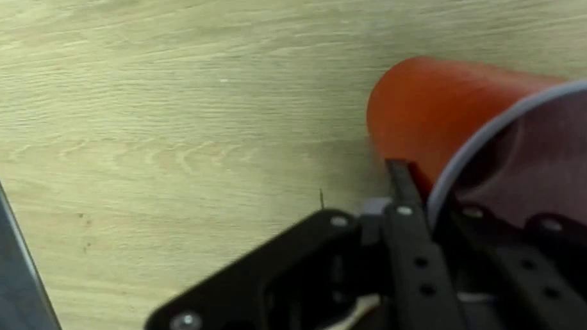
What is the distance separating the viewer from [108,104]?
349 millimetres

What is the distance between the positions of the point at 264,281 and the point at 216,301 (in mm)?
10

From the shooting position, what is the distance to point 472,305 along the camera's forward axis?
0.308 ft

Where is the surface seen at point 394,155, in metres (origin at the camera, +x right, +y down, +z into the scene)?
(0.041, -0.004, 0.190)

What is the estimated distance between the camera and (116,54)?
12.92 inches

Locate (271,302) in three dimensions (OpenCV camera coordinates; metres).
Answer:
(-0.004, 0.028, 0.098)

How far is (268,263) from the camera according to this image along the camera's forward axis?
10.4cm

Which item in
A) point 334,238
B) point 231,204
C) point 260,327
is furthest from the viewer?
point 231,204

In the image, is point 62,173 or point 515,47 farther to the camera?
point 62,173

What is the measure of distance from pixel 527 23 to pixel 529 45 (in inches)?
0.47

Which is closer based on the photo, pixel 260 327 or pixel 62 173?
pixel 260 327

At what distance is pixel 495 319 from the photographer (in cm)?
9.0

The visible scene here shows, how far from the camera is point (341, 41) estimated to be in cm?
27.9

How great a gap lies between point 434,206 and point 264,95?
0.193m

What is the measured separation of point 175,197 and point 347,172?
13.9 centimetres

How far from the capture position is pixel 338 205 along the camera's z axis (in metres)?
0.329

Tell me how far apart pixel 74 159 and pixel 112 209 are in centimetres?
5.0

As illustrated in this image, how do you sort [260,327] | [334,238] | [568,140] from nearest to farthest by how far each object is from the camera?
[260,327]
[334,238]
[568,140]

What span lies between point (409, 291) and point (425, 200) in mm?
71

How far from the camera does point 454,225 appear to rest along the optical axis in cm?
12.6

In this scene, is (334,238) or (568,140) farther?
(568,140)

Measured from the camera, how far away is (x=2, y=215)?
447 mm

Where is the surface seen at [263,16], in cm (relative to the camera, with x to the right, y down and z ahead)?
(-1.8, -9.1, 28.7)
